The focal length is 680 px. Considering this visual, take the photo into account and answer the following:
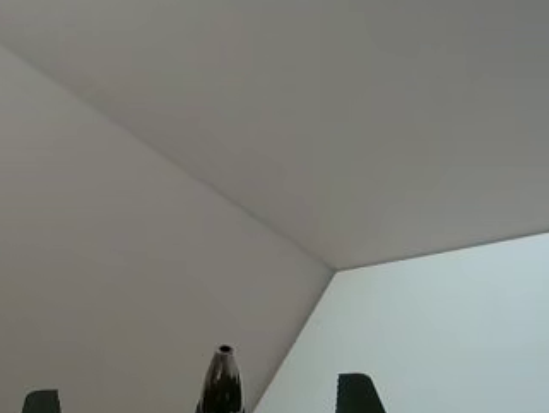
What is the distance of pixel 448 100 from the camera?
0.442m

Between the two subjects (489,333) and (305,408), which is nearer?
(489,333)

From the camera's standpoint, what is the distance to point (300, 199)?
27.31 inches

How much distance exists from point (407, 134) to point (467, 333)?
0.530 ft

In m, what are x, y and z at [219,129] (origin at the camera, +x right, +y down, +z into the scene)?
(-0.053, -0.073, 0.641)

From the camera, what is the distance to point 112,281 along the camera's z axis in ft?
2.503

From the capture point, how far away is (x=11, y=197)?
73.2 centimetres

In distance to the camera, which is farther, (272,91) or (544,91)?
(272,91)

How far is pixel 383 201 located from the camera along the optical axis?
60.0cm

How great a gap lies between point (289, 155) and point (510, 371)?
25.7 cm

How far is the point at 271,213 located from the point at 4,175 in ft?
1.007

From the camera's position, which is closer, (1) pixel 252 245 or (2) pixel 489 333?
(2) pixel 489 333

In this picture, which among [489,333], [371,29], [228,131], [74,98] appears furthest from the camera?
[74,98]

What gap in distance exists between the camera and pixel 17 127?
0.747 metres

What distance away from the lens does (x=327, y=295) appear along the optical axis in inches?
32.19

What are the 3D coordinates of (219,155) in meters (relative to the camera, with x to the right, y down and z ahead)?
(-0.058, -0.053, 0.700)

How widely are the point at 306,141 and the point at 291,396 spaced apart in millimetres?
326

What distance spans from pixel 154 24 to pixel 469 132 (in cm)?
25.0

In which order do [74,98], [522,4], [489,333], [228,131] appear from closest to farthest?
1. [522,4]
2. [489,333]
3. [228,131]
4. [74,98]

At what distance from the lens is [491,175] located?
0.493m

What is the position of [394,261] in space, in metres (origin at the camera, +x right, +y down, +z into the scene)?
(0.120, 0.056, 0.710)

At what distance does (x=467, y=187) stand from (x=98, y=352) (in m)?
0.447

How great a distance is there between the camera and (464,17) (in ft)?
1.221
